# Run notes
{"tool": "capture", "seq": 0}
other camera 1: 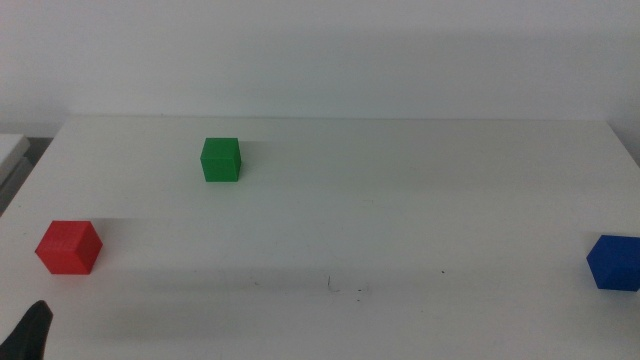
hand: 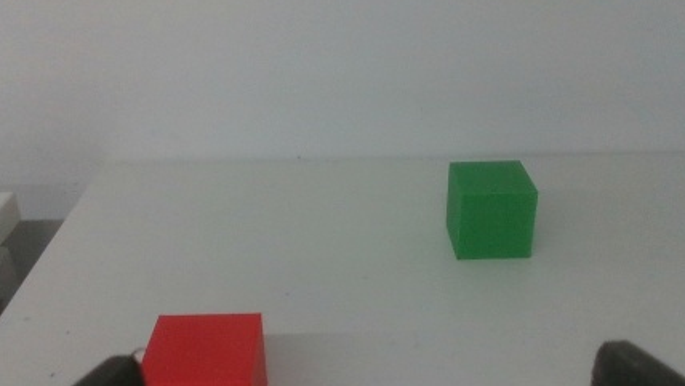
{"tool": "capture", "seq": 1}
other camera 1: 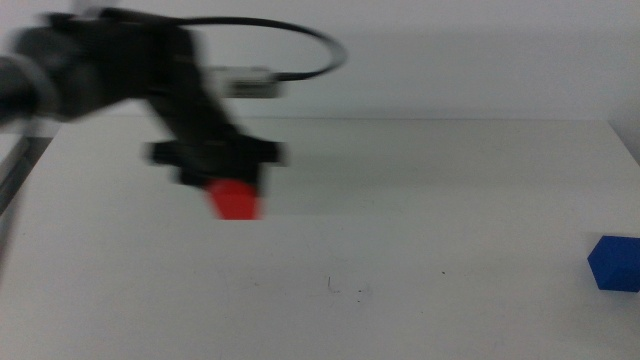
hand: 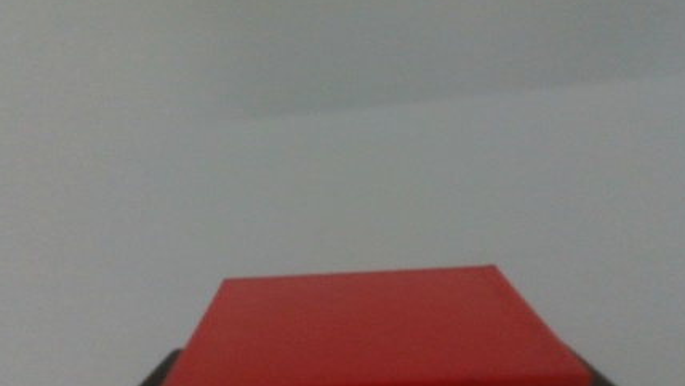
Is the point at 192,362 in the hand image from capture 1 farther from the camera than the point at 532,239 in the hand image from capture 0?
Nope.
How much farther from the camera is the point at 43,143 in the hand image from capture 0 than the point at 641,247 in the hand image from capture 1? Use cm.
41 centimetres.
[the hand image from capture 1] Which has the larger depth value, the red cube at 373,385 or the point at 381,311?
The point at 381,311.
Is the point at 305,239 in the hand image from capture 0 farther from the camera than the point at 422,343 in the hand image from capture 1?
Yep.
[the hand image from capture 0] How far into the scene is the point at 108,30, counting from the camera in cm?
61 centimetres.
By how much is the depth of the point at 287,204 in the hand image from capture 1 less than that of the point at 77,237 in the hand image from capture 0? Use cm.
31 centimetres.
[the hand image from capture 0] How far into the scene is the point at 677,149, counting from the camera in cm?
67 centimetres.
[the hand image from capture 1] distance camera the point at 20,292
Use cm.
23 centimetres.
